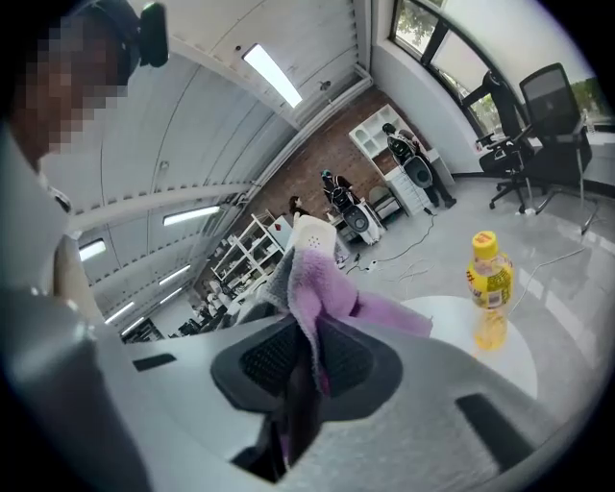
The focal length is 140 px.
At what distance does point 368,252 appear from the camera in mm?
2432

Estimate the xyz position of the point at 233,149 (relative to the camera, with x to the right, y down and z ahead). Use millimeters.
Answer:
(-1389, -1693, 2200)

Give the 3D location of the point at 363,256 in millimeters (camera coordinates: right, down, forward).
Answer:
(941, 238, 2424)

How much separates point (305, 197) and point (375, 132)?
82.69 inches

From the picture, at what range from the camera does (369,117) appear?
7.178ft

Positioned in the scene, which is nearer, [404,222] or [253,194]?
[404,222]

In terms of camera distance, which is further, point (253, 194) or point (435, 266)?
point (253, 194)

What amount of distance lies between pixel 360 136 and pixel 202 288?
8111 mm

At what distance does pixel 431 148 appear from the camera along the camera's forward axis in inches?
85.66

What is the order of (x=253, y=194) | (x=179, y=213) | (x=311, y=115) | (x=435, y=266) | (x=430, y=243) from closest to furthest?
(x=435, y=266) → (x=430, y=243) → (x=179, y=213) → (x=311, y=115) → (x=253, y=194)

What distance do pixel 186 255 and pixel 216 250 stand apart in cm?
132.9

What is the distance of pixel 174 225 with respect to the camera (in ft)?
8.484

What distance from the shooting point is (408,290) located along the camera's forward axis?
115.7cm

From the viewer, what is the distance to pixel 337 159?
2.910 m

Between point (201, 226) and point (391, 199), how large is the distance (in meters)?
4.855

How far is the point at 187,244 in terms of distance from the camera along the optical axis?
3793 millimetres

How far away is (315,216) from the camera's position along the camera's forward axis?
140.62 inches

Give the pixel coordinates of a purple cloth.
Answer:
(322,289)
